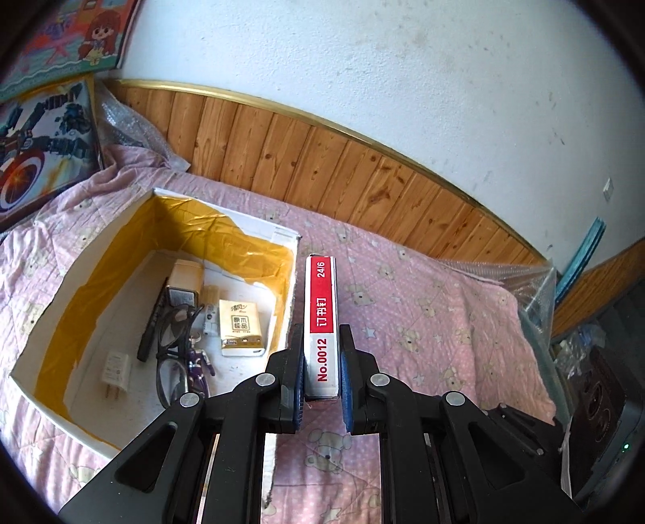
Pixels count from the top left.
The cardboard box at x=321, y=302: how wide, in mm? 14mm wide.
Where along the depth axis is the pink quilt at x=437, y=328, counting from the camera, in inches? Depth: 19.2in.
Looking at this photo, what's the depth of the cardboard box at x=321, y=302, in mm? That's 110mm.
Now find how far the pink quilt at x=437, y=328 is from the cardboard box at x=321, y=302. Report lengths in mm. It's about 471mm.
